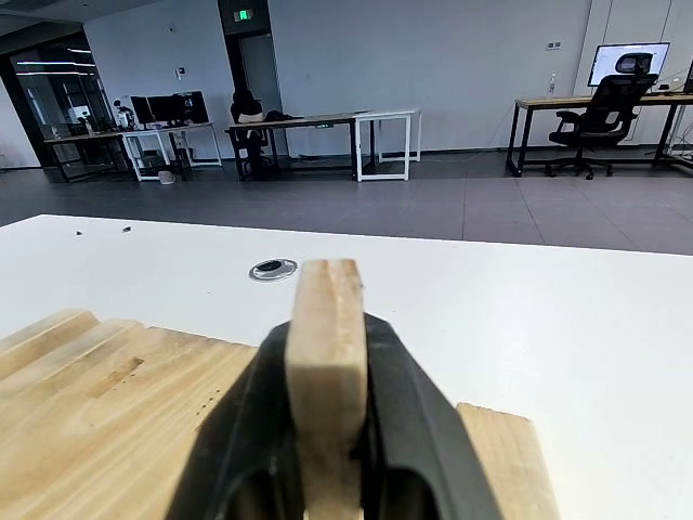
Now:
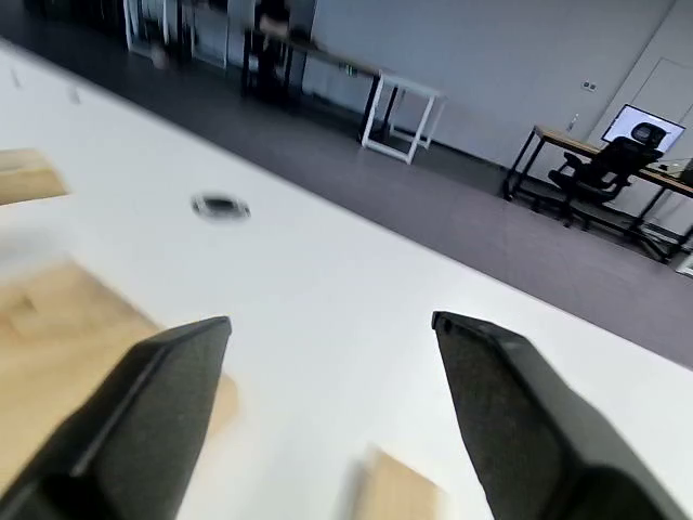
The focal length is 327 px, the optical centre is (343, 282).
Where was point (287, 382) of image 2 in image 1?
hidden
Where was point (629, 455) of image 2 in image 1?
on the gripper
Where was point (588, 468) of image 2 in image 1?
on the gripper
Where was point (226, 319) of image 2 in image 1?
moved
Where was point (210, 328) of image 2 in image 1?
on the gripper
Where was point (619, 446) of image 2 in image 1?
on the gripper
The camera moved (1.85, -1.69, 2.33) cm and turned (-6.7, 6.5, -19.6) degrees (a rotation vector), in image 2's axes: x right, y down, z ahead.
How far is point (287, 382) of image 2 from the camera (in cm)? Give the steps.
Same point in image 1: hidden, so can't triangulate
Estimated depth ≈ 21.5 cm
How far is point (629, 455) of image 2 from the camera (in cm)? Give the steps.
Same point in image 1: it moves with the camera, so can't triangulate
Estimated depth ≈ 5.1 cm
